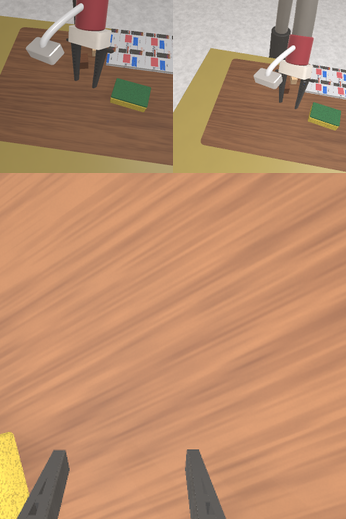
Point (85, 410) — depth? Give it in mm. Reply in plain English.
About 168 millimetres.
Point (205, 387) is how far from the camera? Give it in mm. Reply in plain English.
I'd estimate 155 millimetres.
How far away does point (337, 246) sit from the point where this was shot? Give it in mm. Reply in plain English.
It's about 142 millimetres away.
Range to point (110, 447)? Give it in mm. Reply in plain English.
Depth: 166 millimetres.
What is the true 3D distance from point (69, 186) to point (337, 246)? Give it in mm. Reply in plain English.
About 132 millimetres.
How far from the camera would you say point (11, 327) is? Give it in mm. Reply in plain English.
It's about 176 millimetres away.
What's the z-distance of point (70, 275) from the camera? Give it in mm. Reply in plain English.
Roughly 167 millimetres.
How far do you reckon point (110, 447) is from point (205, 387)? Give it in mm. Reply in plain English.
Approximately 59 millimetres.
